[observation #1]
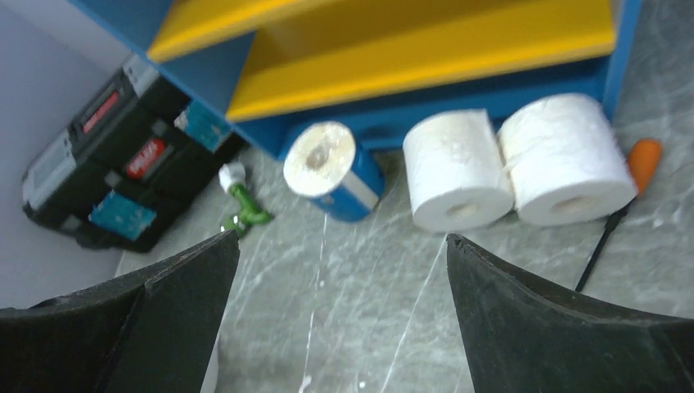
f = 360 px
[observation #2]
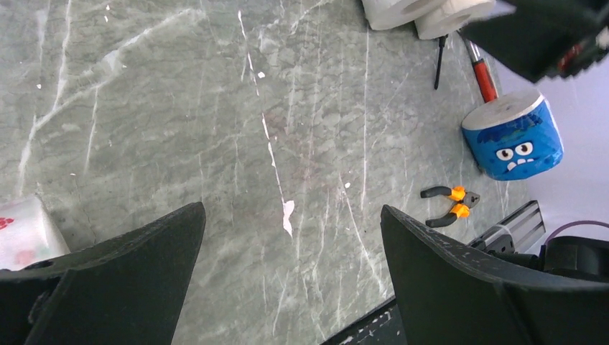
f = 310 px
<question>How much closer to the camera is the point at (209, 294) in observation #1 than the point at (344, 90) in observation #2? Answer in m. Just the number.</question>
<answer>0.234</answer>
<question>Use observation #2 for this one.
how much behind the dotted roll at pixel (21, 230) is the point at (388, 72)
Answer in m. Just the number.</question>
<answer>0.248</answer>
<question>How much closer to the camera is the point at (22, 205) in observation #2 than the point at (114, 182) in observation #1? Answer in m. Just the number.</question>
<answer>0.417</answer>
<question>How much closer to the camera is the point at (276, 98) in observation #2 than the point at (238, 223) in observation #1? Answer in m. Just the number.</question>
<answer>0.303</answer>
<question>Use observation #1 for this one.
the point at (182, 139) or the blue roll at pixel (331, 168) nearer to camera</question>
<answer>blue roll at pixel (331, 168)</answer>
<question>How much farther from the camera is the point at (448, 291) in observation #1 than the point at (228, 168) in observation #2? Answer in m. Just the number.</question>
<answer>0.169</answer>
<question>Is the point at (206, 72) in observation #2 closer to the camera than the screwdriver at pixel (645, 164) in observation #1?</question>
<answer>Yes.</answer>
